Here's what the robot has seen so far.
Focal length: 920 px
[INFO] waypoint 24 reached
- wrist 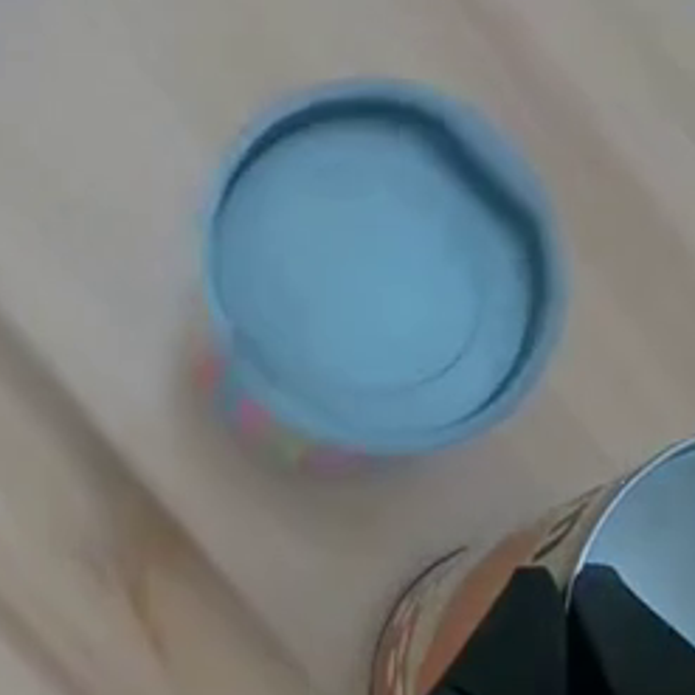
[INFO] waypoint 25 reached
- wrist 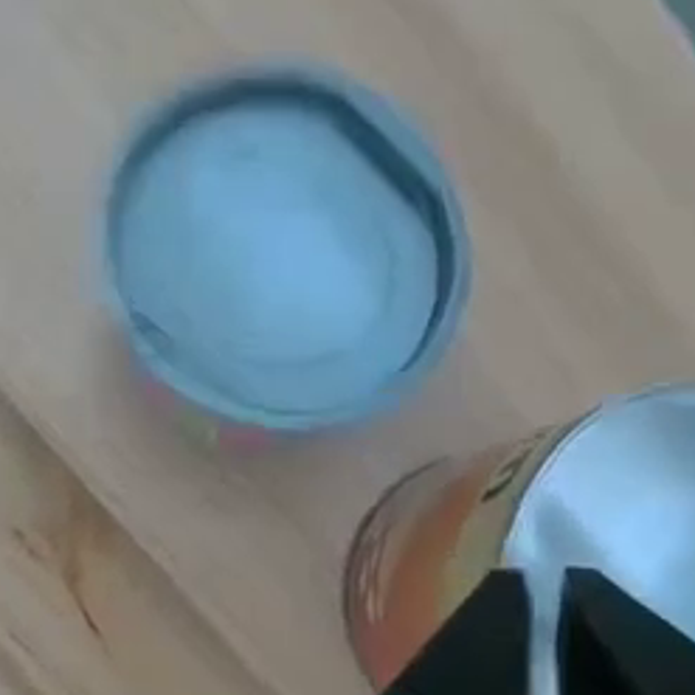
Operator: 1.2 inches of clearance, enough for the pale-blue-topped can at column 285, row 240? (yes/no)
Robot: no
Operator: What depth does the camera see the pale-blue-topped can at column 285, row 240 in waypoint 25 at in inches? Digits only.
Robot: 6.2
